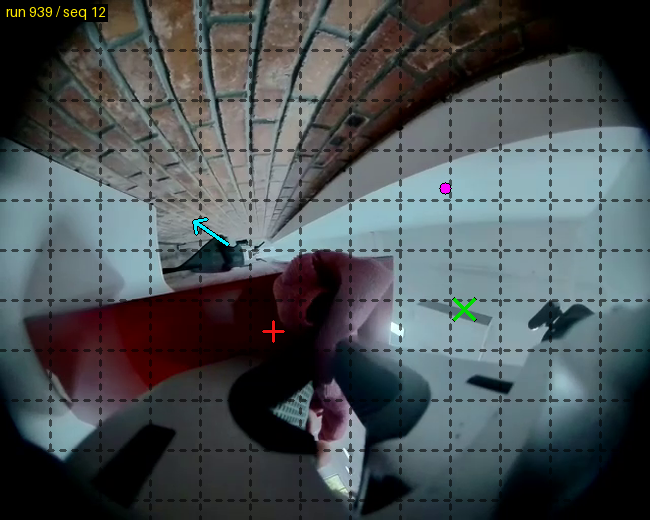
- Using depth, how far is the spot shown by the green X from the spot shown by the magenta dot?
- 193.1 centimetres
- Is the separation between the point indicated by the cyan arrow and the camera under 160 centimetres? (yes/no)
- yes
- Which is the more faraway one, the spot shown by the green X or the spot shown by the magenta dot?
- the spot shown by the green X
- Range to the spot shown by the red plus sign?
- 11.0 centimetres
